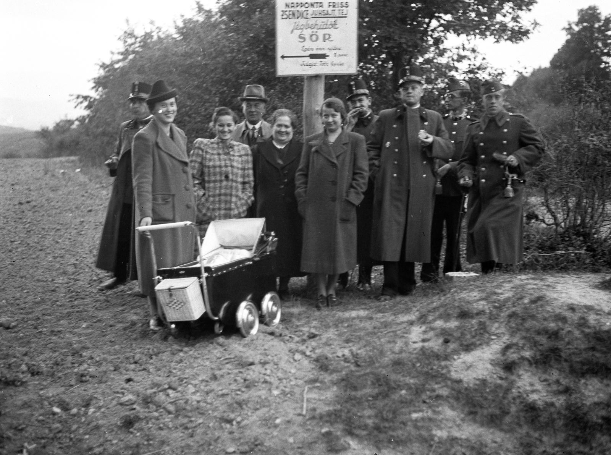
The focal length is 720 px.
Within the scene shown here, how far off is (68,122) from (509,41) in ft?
61.8

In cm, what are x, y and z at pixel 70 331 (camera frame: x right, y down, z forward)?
(-207, 91, 638)

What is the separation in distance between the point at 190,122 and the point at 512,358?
401 inches

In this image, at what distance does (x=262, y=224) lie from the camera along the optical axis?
6184 mm

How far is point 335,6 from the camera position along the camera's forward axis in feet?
23.2

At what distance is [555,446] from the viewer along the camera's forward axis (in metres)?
4.11

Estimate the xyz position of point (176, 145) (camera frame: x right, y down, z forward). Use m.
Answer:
(-1.13, -0.72, 6.36)

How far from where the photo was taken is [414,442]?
13.3 feet

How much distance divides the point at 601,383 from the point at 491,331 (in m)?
0.89

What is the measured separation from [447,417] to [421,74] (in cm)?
385

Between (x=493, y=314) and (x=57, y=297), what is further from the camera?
(x=57, y=297)

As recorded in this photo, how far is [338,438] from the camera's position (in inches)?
161

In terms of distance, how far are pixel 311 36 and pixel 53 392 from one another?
13.5ft

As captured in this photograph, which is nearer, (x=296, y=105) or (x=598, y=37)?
(x=296, y=105)

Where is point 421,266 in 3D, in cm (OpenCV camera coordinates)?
(144, 49, 901)

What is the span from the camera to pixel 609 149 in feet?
22.8

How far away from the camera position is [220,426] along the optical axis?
429 cm

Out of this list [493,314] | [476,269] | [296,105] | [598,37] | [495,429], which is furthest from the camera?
[598,37]

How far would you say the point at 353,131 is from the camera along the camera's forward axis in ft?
24.5

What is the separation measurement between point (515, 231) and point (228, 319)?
9.45 ft

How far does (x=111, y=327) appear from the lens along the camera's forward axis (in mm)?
6398

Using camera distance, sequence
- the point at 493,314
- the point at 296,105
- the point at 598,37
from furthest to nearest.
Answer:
the point at 598,37 > the point at 296,105 > the point at 493,314

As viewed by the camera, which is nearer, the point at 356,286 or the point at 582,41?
the point at 356,286
